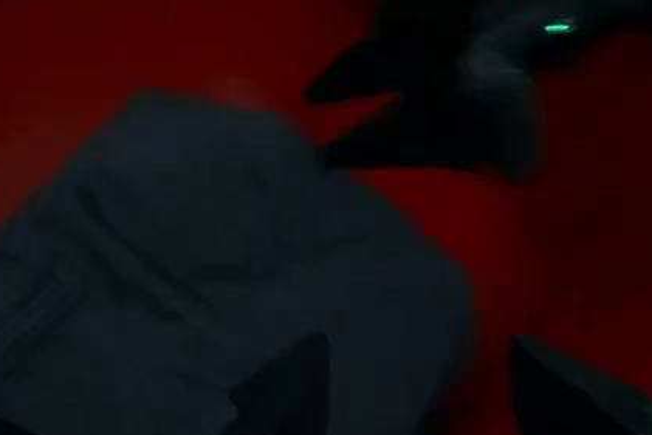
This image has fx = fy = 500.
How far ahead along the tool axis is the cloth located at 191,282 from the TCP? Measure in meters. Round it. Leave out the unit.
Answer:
0.14
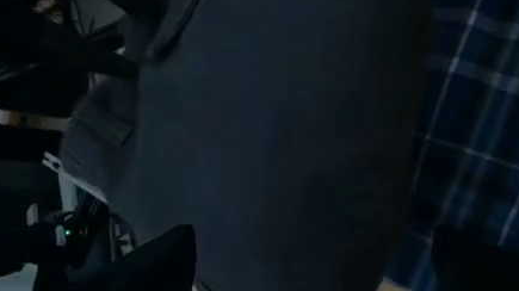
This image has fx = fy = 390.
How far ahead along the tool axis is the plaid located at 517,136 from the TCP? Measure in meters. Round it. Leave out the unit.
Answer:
0.03
